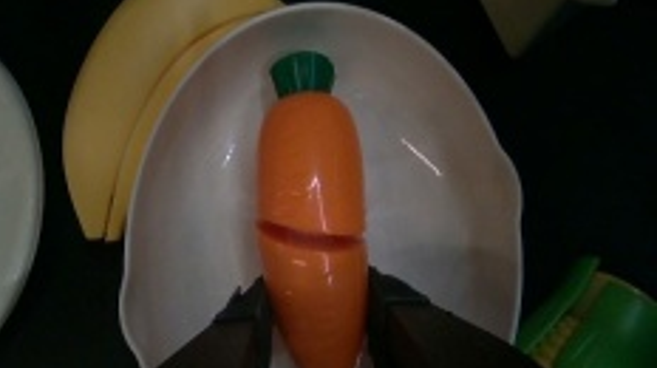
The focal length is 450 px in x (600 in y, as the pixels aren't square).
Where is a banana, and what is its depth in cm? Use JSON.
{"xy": [137, 66], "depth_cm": 14.3}
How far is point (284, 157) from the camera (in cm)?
13.2
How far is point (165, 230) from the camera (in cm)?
14.3
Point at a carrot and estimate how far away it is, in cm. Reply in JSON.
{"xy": [310, 219], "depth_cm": 12.6}
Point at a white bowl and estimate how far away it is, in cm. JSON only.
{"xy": [454, 191], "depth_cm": 14.9}
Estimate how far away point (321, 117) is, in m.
0.135
